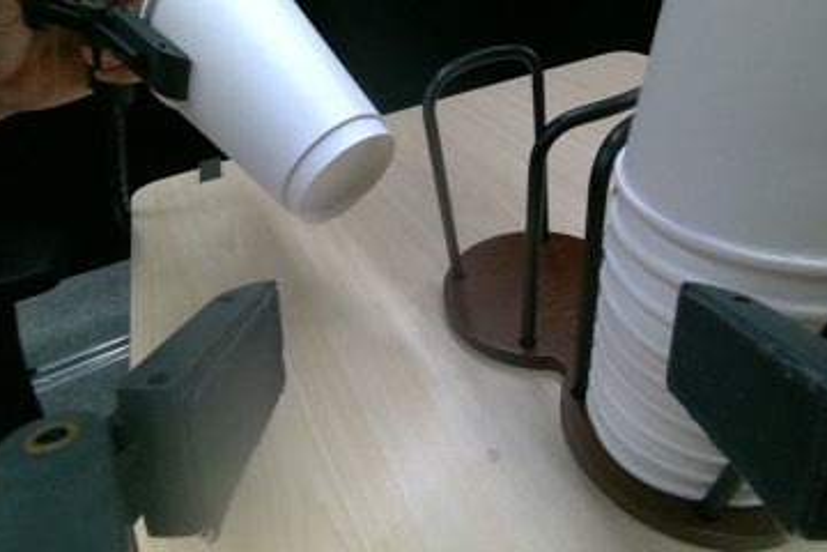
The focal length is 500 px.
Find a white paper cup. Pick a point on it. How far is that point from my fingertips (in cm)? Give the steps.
Where the fingertips would meet: at (470, 304), depth ≈ 11.2 cm
White paper cup: at (279, 104), depth ≈ 21.7 cm
Ahead = object depth − fingertip depth = 21.7 − 11.2 = 10.5 cm
Right of the fingertips ≈ -7.5 cm
Down from the fingertips ≈ -8.1 cm
Distance = √(ahead² + right² + down²) = √(10.5² + (-7.5)² + (-8.1)²) = 15.2 cm
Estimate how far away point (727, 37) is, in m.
0.103
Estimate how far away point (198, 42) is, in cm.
21.7
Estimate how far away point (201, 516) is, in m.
0.068
